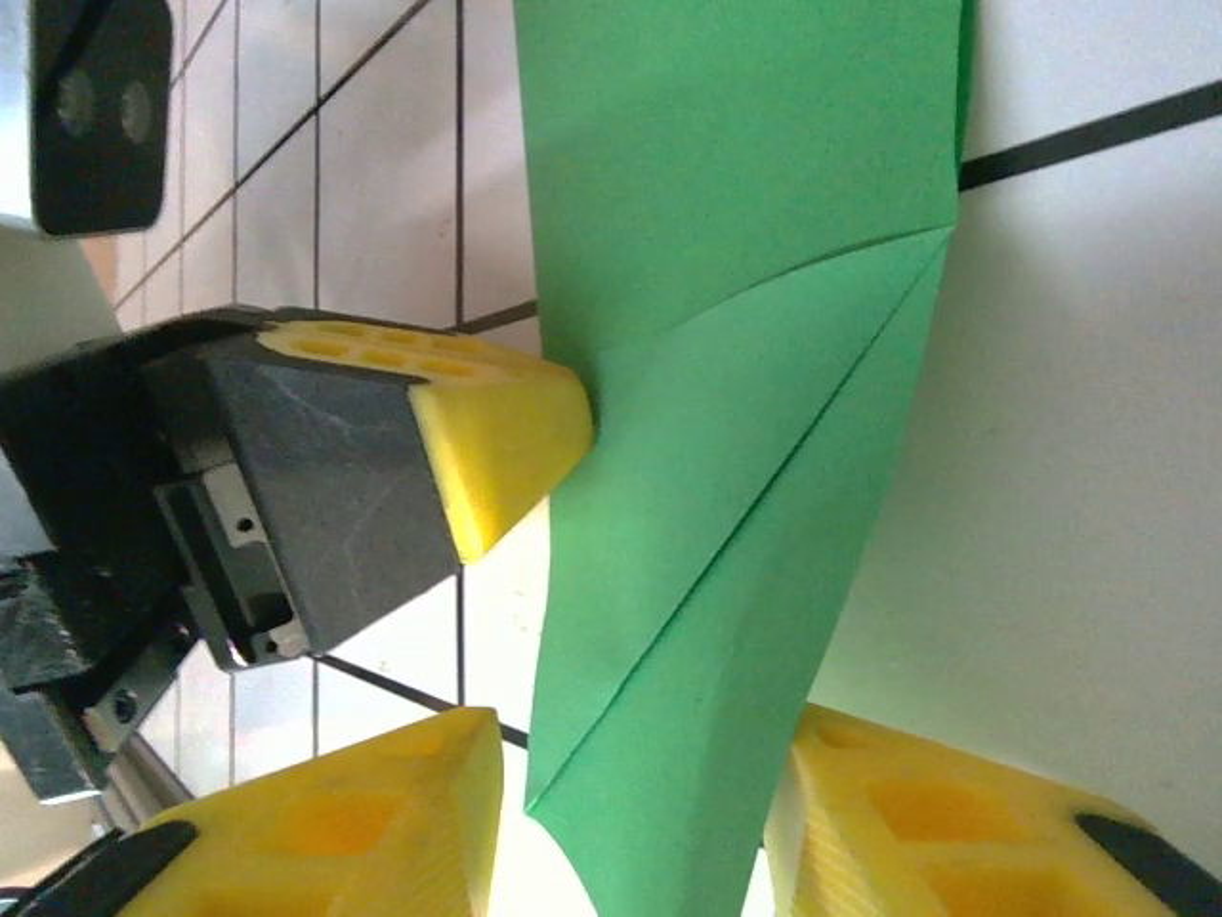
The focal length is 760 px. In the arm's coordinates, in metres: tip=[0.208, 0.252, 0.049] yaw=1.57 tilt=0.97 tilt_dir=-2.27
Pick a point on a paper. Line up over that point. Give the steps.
Paper: pixel (745, 163)
Where the gripper would land: (811, 697)
Offset right in the picture ≈ -0.006 m
Offset up in the picture ≈ 0.089 m
Picture right, in the arm's axes = (cos(yaw), sin(yaw)) = (cos(1.57), sin(1.57)) = (0.001, 1.000)
Picture up, in the arm's axes = (-sin(yaw), cos(yaw)) = (-1.000, 0.001)
Move = offset right × picture right + offset up × picture up = -0.006 × (0.001, 1.000) + 0.089 × (-1.000, 0.001) = (-0.089, -0.006) m
Goal = tip + move = (0.208, 0.252) + (-0.089, -0.006) = (0.119, 0.246) m
Length of the move = √((-0.089)² + (-0.006)²) = 0.089 m
Lined up to begin with (within 0.02 m)? 0.089 ≥ 0.02, so no
